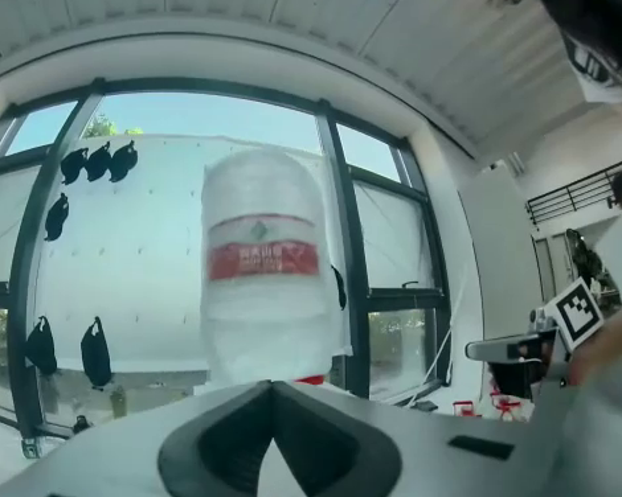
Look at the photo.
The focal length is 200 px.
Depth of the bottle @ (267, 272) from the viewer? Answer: Approximately 28.8 cm.
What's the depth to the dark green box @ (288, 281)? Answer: I can't spot any dark green box.
